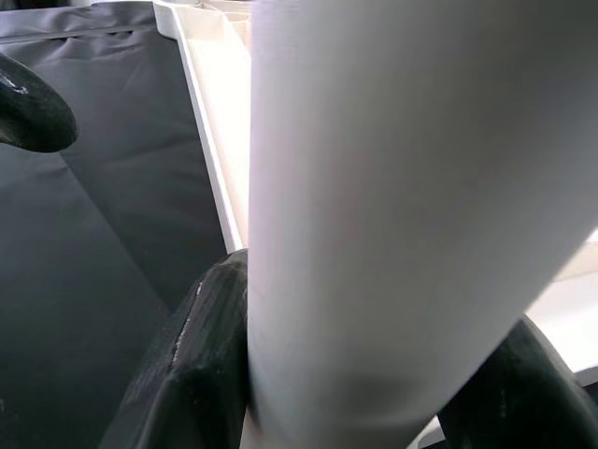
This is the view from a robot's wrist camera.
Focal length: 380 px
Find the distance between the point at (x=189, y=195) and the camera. About 244 mm
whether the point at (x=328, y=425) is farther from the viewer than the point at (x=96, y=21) No
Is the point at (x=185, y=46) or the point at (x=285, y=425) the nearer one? The point at (x=285, y=425)
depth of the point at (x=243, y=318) About 65 mm
